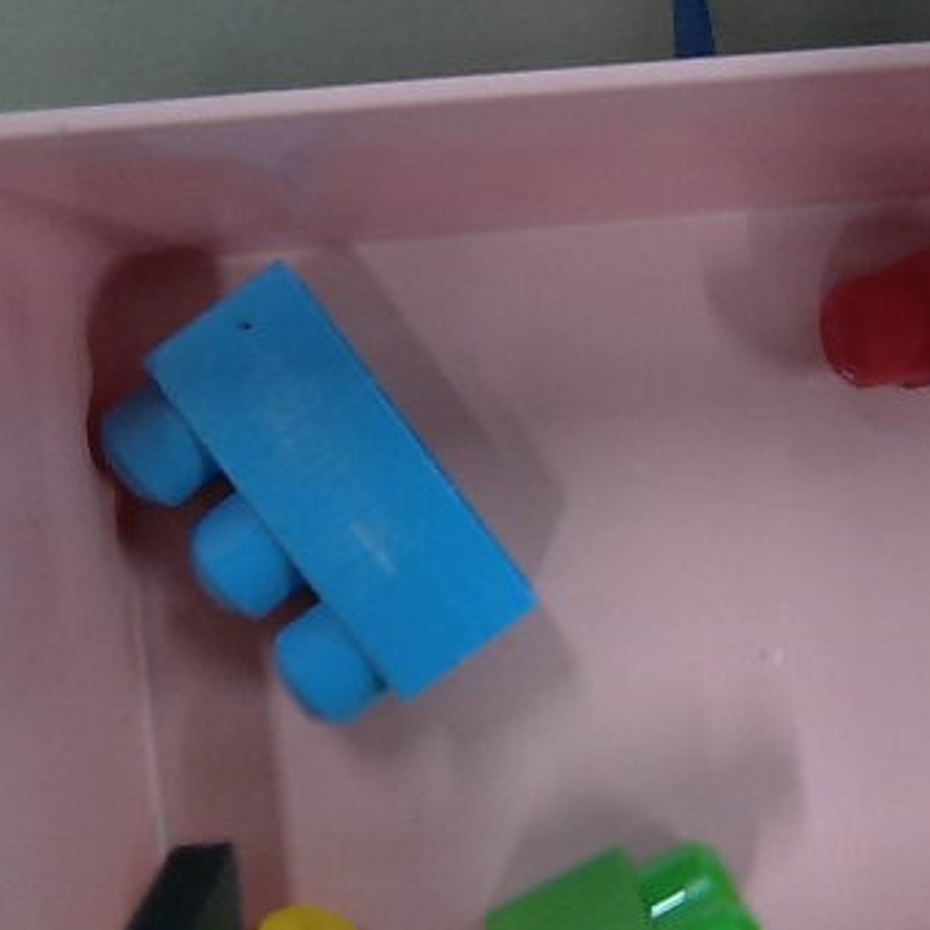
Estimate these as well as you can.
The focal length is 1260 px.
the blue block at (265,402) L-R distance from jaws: left: 2.8 in
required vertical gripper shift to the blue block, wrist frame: up: 1.8 in
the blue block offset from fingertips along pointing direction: 4.6 in
